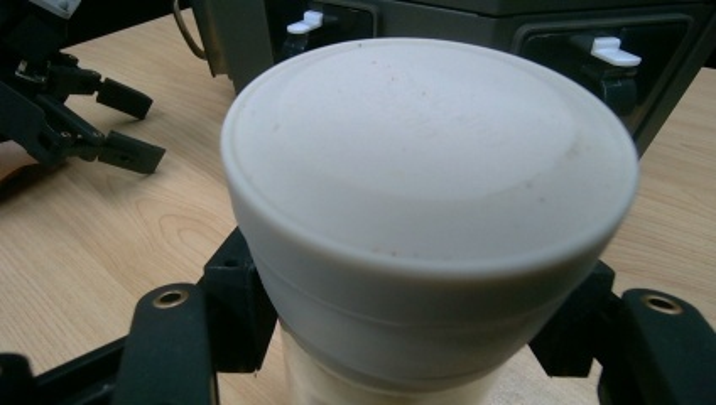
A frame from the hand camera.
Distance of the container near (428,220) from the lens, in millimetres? about 45mm
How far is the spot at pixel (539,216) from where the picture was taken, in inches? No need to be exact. about 2in
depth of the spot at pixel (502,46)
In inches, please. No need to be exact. about 6in
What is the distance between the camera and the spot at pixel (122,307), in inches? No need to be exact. about 8in
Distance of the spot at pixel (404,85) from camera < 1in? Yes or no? no
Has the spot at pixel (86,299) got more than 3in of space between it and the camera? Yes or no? yes
